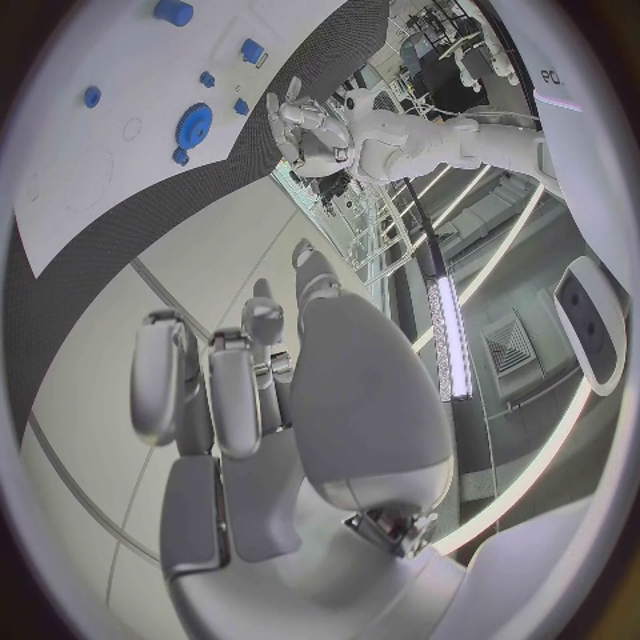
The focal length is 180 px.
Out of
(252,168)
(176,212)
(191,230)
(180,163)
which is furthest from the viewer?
(191,230)

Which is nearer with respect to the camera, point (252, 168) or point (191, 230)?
point (252, 168)

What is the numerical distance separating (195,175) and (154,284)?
0.598 m

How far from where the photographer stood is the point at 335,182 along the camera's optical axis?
1.800 meters

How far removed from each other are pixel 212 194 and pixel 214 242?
0.568m

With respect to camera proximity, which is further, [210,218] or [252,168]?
[210,218]

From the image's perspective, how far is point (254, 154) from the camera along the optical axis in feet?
1.393

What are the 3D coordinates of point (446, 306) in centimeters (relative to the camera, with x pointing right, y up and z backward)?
(47.6, 3.8, -54.8)

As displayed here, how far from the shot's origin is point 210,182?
34.9 centimetres

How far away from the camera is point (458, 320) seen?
509 mm

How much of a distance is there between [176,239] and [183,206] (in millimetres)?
578

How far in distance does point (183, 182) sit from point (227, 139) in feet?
0.369

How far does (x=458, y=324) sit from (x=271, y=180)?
1384 millimetres

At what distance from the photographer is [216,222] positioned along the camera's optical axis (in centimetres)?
91.0

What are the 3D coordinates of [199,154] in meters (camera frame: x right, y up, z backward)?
(-0.210, 0.243, -0.237)

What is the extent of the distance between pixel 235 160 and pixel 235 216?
720 mm

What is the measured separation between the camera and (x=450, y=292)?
1.790 ft

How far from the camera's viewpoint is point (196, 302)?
789 mm

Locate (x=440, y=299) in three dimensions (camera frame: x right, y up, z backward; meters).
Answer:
(0.466, 0.059, -0.566)

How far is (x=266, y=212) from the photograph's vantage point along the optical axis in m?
1.185

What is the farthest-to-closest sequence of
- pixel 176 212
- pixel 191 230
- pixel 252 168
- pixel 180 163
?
pixel 191 230, pixel 252 168, pixel 176 212, pixel 180 163

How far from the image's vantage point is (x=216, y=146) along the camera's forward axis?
0.861ft
